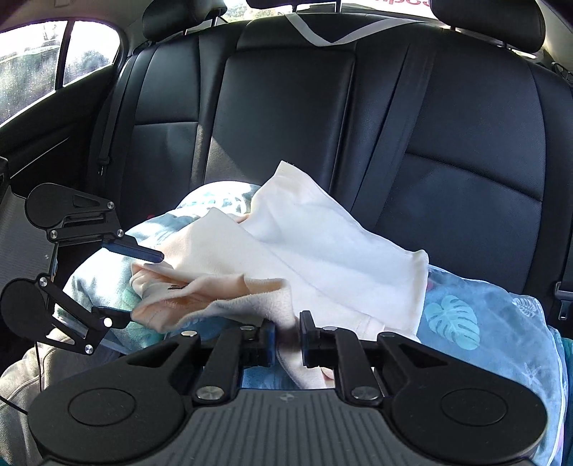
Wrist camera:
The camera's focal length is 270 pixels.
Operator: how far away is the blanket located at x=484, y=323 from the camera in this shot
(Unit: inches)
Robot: 10.1 inches, roughly.
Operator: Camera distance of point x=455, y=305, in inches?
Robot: The depth is 11.0 inches.
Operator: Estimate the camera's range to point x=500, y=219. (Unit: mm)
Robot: 333 millimeters or so.
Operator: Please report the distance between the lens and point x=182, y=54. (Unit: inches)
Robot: Maybe 19.2 inches.
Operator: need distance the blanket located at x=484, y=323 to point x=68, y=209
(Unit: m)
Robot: About 0.452 meters, straight-line.
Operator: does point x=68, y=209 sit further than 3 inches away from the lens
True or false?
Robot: true
